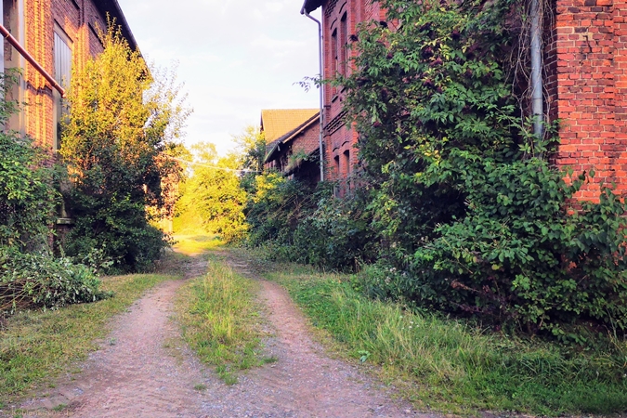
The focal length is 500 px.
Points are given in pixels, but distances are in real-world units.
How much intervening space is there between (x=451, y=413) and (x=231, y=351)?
269 centimetres

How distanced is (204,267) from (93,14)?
30.4 feet

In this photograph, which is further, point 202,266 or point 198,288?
point 202,266

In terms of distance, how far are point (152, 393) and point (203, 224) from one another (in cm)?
2780

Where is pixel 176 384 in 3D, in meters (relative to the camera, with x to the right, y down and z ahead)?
(-1.32, 1.69, 4.84)

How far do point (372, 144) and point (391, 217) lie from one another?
120 centimetres

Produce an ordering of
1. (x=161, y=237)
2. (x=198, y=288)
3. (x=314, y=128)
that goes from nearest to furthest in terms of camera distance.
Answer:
(x=198, y=288)
(x=161, y=237)
(x=314, y=128)

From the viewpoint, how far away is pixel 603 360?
4.99 metres

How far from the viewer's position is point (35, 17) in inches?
457

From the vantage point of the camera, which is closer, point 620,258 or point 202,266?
point 620,258

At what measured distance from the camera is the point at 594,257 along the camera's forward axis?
18.2ft

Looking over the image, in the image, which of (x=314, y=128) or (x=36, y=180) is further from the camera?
(x=314, y=128)

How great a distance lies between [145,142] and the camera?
43.9 feet

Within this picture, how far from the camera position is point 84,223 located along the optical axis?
12.8 m

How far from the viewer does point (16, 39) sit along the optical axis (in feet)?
34.8

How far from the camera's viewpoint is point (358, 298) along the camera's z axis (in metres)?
7.70

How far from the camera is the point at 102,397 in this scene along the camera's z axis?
4.48m

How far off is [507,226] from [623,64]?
8.85 ft

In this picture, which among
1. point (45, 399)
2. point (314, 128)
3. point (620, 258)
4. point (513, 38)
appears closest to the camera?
point (45, 399)

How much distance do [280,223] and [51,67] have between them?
8.75 m

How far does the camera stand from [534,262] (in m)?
5.73

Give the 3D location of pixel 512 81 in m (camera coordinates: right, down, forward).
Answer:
(2.64, -1.70, 6.64)

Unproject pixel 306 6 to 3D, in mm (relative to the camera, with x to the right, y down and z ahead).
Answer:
(-252, -7851, 19344)
